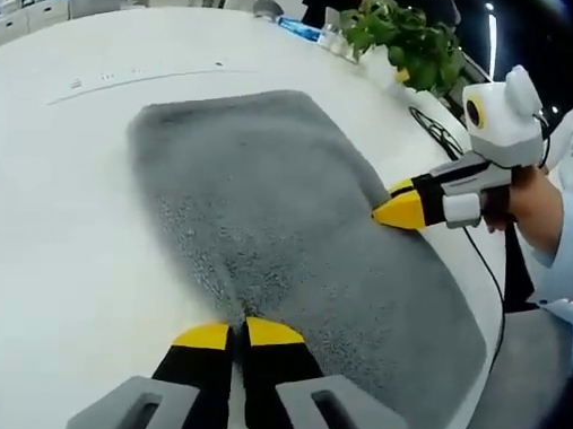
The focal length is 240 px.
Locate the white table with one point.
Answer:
(32,186)

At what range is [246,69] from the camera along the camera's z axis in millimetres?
309

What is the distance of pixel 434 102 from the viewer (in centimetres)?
102.6

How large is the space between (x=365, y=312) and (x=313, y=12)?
1723mm

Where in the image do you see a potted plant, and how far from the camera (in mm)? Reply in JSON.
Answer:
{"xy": [410, 40], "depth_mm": 436}

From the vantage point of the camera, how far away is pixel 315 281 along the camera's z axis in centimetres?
13.6

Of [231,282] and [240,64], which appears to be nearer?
[231,282]

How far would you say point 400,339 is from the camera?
13.5 centimetres

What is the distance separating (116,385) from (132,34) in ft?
1.743

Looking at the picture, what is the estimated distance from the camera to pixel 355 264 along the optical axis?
0.154 m

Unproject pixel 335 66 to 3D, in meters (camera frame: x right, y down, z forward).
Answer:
(0.134, -0.368, 0.512)

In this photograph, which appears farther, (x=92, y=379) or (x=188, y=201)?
(x=188, y=201)

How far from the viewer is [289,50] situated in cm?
45.9

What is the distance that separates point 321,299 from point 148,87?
26.8cm

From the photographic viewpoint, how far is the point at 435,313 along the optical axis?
0.524ft

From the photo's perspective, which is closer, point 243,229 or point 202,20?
point 243,229

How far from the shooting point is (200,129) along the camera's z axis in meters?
0.165

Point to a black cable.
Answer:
(446, 136)

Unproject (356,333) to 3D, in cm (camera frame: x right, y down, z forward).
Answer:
(4.4, 7.0, 12.7)

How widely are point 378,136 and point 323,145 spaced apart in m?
0.175

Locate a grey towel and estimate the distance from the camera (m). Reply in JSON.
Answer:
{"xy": [269, 209], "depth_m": 0.152}
